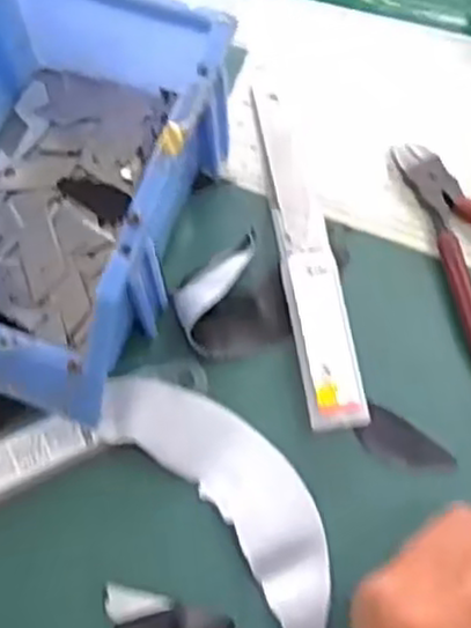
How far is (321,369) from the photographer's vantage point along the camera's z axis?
36.7cm

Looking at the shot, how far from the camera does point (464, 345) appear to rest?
15.07 inches

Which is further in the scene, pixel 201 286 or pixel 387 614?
pixel 201 286

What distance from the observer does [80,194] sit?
40.9 cm

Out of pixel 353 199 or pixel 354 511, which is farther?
pixel 353 199

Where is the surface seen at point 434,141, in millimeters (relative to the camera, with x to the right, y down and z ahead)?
(102, -88, 421)

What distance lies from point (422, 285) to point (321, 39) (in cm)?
15.0

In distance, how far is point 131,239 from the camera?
0.321 metres

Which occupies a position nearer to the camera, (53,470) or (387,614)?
(387,614)

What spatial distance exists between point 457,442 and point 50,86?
268mm

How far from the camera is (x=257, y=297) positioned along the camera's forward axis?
389 millimetres

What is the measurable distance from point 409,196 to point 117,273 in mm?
164

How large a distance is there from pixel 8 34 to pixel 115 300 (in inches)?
6.50

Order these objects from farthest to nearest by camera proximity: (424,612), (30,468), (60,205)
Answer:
(60,205), (30,468), (424,612)

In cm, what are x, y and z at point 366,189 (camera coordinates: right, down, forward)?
(6.5, -6.2, 40.9)

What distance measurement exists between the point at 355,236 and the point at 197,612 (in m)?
0.186

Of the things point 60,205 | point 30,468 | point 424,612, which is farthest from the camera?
point 60,205

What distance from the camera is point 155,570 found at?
1.151 feet

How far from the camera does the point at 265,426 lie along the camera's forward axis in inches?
14.62

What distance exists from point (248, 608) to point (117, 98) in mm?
256

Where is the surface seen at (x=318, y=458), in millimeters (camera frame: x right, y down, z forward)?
(37, 64, 366)

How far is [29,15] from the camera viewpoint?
0.414 m

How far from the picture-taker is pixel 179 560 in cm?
35.1
